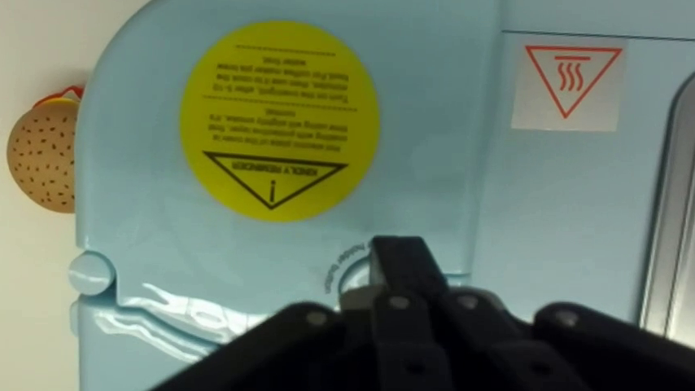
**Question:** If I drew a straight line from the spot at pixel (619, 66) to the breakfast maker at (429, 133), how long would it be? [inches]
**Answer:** 2.6

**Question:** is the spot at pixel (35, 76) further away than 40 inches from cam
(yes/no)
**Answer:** no

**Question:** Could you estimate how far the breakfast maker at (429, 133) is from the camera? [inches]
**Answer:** 7.8

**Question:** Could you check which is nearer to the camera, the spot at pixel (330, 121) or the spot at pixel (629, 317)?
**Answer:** spot at pixel (330, 121)

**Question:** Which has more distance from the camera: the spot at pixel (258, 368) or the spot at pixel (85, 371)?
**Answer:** spot at pixel (85, 371)

